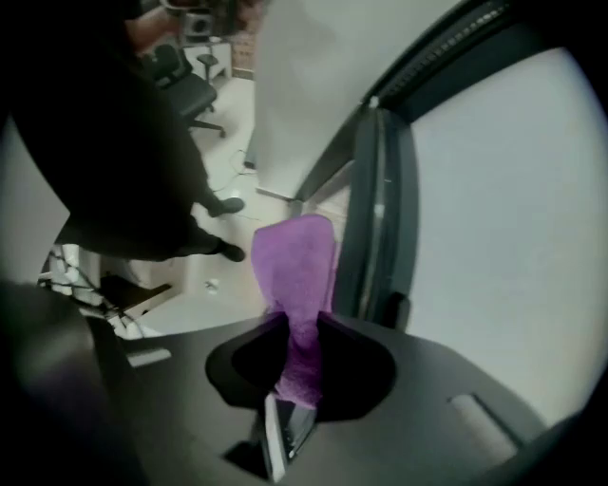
Prompt: closest to cam between the surface at (198, 141) and the surface at (297, 328)?
Response: The surface at (297, 328).

Prompt: How far into the scene is the surface at (252, 327), counting from the camera (inches)?
Response: 2.7 inches.

Prompt: Estimate depth: the surface at (361, 327). Answer in inches.
Response: 2.7 inches.

Prompt: Distance of the surface at (231, 262) from the lens (inches)?
Response: 44.0 inches.

Prompt: What's the camera's distance to the surface at (306, 321) (inches)?
Response: 3.7 inches.

Prompt: Between the surface at (198, 141) and the surface at (231, 262), what's the distance (inches)?
Response: 57.1 inches.

Prompt: Tell me how far into the scene the surface at (234, 262) sits, measured from the camera. Answer in inches.
Response: 44.2 inches.

